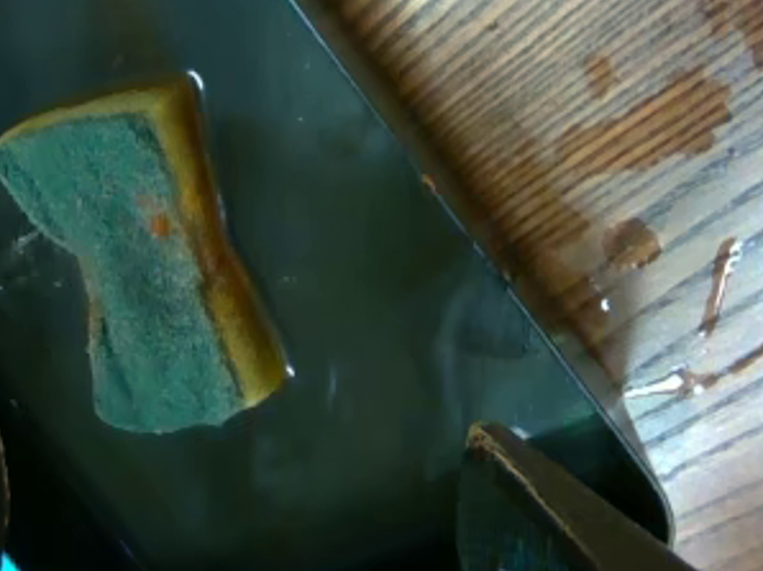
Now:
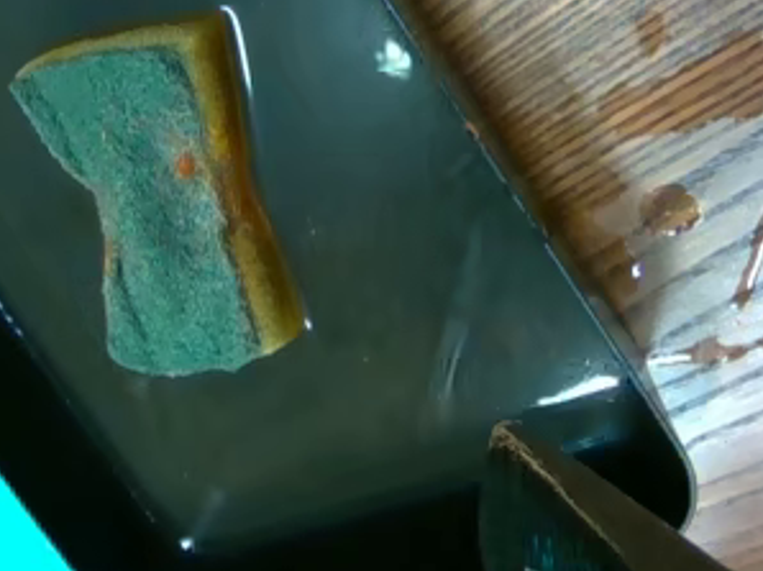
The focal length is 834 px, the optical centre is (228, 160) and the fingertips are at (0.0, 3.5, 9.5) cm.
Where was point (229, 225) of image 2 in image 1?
[205, 281]
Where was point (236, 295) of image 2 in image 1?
[217, 349]
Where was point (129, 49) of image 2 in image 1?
[99, 118]
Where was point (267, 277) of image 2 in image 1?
[246, 329]
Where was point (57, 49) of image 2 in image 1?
[31, 120]
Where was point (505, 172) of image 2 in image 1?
[464, 220]
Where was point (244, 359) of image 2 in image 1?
[228, 413]
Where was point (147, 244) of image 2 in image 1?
[127, 305]
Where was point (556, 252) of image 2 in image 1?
[519, 293]
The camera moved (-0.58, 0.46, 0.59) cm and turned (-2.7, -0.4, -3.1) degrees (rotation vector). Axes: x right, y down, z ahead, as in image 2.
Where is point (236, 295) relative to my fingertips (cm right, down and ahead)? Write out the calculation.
In image 1: (217, 349)
Lens distortion: small
With the camera's turn undone = (217, 349) rotated by (2.7, 0.4, 3.1) degrees = (214, 307)
Disparity in x = 214 - 236 = -22 px
Pixels from centre = 214 - 228 = -14 px
Depth = (focal length * move right - pixels from centre * move ahead) / disparity = (834 * (-0.58) - (-14) * 0.59) / (-22) = (-483.72 - (-8.26)) / (-22) = -475.46 / (-22) = 21.6 cm
Right of the camera = (x - centre x) * depth / focal length = (236 - 228) * 21.6 / 834 = 0.2 cm
Down from the camera = (y - centre y) * depth / focal length = (295 - 160) * 21.6 / 834 = 3.5 cm
From the fingertips = (right, down, depth) - fingertips = (0.2, 3.5, 21.6) - (0.0, 3.5, 9.5) = (0.2, 0.0, 12.1) cm
If I closed now, would that point be between the fingertips? no
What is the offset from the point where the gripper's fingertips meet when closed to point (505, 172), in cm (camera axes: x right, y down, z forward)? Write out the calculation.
In image 1: (464, 220)
Lens distortion: small
With the camera's turn undone = (464, 220) rotated by (2.7, 0.4, 3.1) degrees = (467, 194)
Disparity in x = 467 - 505 = -38 px
Pixels from centre = 467 - 228 = 239 px
Depth = (focal length * move right - pixels from centre * move ahead) / disparity = (834 * (-0.58) - 239 * 0.59) / (-38) = (-483.72 - 141.01) / (-38) = -624.73 / (-38) = 16.4 cm
Right of the camera = (x - centre x) * depth / focal length = (505 - 228) * 16.4 / 834 = 5.4 cm
Down from the camera = (y - centre y) * depth / focal length = (172 - 160) * 16.4 / 834 = 0.2 cm
From the fingertips = (right, down, depth) - fingertips = (5.4, 0.2, 16.4) - (0.0, 3.5, 9.5) = (5.4, -3.3, 6.9) cm
If I closed now, would that point be between the fingertips? no
